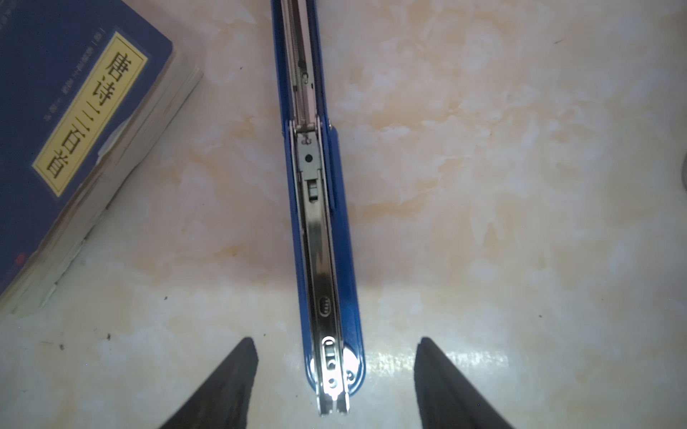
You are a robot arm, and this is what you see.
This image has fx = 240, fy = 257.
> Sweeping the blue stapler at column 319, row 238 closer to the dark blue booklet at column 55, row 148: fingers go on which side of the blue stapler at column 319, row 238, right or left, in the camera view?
right
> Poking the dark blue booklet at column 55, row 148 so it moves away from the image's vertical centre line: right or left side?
right
